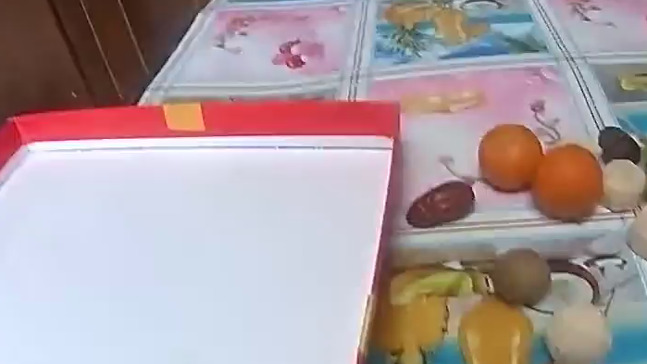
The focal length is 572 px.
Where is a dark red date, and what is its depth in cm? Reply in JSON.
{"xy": [439, 204], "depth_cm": 25.5}
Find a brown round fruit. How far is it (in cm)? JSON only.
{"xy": [521, 276], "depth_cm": 21.5}
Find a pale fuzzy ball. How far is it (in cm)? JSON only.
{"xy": [579, 334], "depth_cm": 18.5}
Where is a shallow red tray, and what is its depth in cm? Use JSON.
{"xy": [198, 123], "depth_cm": 31.8}
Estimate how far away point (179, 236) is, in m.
0.271
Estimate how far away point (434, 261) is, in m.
0.245
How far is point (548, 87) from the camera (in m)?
0.330
